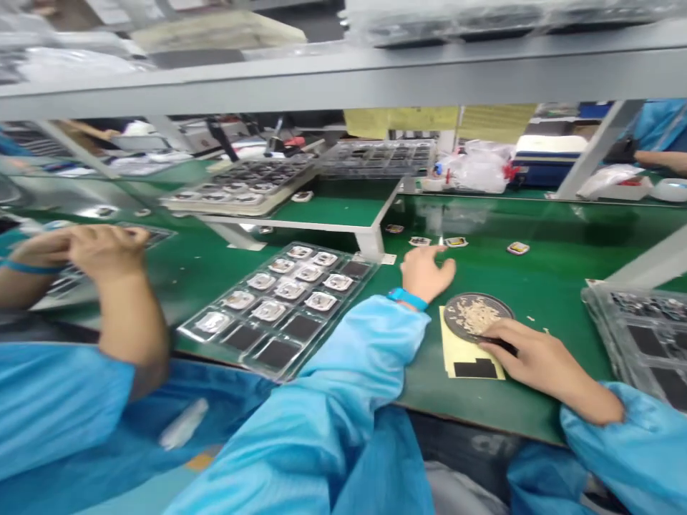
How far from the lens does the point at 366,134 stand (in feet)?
2.10

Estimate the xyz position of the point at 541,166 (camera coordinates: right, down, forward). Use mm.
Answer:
(669, -417, 623)

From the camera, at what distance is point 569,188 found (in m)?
0.52

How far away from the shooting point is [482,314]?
344mm

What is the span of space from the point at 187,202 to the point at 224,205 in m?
0.08

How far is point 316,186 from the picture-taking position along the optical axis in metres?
0.61

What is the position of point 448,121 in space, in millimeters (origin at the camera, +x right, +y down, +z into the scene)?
(262, -461, 515)

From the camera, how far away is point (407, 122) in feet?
1.85

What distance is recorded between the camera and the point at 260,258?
704 mm

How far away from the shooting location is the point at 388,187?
61.8 cm

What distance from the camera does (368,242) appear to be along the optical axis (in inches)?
18.03

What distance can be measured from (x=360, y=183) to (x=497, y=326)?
1.839 ft

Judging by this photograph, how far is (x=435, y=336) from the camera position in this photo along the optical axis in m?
0.35

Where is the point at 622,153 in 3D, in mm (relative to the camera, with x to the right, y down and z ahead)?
(837, -425, 491)

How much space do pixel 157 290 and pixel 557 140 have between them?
1273 mm

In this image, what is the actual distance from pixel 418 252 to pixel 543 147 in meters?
0.69

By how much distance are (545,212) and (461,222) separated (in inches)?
11.21
